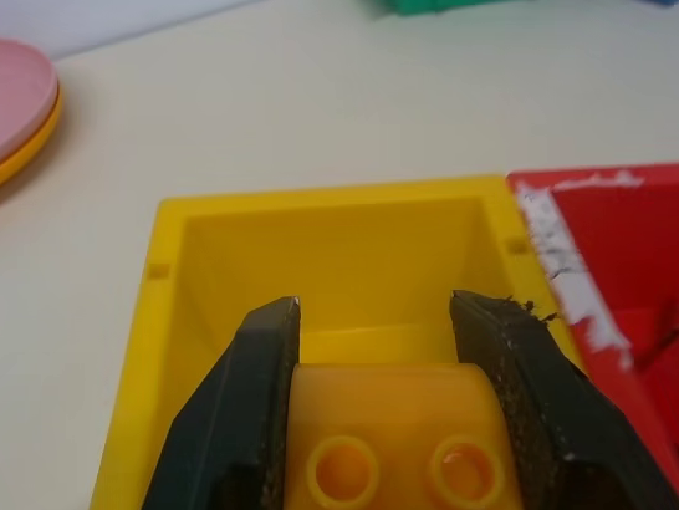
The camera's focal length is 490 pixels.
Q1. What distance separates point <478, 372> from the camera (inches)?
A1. 3.3 in.

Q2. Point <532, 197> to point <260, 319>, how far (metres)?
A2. 0.113 m.

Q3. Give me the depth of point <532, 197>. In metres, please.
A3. 0.163 m.

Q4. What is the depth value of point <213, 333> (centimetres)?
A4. 18.4 cm.

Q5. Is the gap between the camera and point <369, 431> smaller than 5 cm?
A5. No.

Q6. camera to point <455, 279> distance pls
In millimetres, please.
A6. 189 mm.

